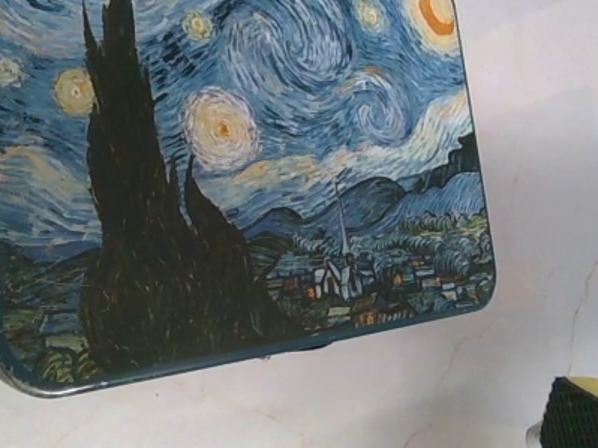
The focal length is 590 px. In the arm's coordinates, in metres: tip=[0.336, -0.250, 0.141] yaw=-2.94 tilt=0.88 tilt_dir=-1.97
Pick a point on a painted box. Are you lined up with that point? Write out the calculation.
Painted box: at (215, 161)
Spot straight below the gripper: (125, 387)
Offset right in the picture ~ 0.022 m
Offset up in the picture ~ 0.057 m
Picture right, in the arm's axes = (cos(yaw), sin(yaw)) = (cos(-2.94), sin(-2.94)) = (-0.980, -0.200)
Picture up, in the arm's axes = (-sin(yaw), cos(yaw)) = (0.200, -0.980)
Move = offset right * picture right + offset up * picture up = 0.022 * (-0.980, -0.200) + 0.057 * (0.200, -0.980) = (-0.010, -0.060) m
Target = tip + move = (0.336, -0.250) + (-0.010, -0.060) = (0.326, -0.310) m
Distance to move = sqrt((-0.010)**2 + (-0.060)**2) = 0.061 m
Lined up (within 0.02 m)? 0.061 >= 0.02, so no
